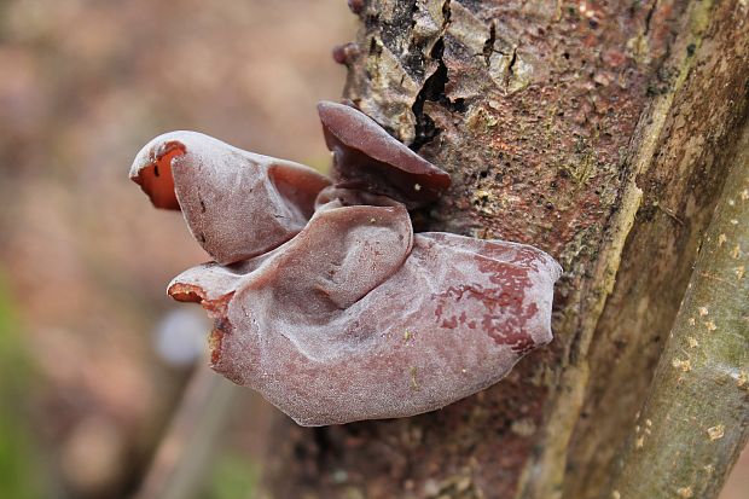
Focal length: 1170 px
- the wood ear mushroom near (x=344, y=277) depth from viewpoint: 21.1 cm
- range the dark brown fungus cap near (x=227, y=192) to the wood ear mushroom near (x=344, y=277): 2.6 cm
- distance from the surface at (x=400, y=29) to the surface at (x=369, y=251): 4.1 cm
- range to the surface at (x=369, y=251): 20.9 cm
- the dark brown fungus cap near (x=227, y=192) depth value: 21.3 cm
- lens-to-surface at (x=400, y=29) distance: 21.2 cm
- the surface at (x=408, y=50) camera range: 21.3 cm
